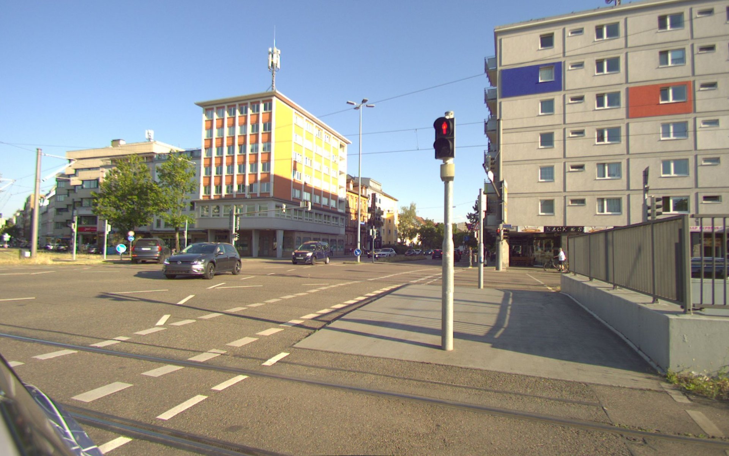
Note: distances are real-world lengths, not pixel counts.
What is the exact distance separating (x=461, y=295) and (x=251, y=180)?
4795cm

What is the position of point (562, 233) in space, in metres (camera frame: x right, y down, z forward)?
(16.83, 0.57, 31.38)

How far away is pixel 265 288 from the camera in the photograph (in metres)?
12.5

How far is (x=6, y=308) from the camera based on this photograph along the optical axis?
843 centimetres

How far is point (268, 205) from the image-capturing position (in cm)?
5235

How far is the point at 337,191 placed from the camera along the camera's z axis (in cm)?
7329

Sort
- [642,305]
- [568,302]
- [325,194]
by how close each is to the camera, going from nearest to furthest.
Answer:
[642,305] → [568,302] → [325,194]

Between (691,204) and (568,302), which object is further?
(691,204)

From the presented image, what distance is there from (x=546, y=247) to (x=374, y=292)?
30871 millimetres

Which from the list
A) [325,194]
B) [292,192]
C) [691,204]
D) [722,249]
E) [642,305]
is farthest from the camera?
[325,194]

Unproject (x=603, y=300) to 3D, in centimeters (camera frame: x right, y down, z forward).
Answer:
(477, 139, 738)

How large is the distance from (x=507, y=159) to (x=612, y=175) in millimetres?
8034

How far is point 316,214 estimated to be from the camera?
64.2 m

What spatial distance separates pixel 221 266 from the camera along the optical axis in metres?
15.8

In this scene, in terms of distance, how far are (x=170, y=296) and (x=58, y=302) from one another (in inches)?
98.9

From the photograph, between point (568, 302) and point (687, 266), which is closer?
point (687, 266)

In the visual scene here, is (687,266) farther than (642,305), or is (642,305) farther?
(642,305)

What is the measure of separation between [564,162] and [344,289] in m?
27.1

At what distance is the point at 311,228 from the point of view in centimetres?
6249

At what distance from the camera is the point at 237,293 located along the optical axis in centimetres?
1148

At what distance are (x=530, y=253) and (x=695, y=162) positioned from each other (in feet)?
48.8

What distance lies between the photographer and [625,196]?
29828 millimetres

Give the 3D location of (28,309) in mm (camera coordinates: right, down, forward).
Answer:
(-7382, 1790, 8461)
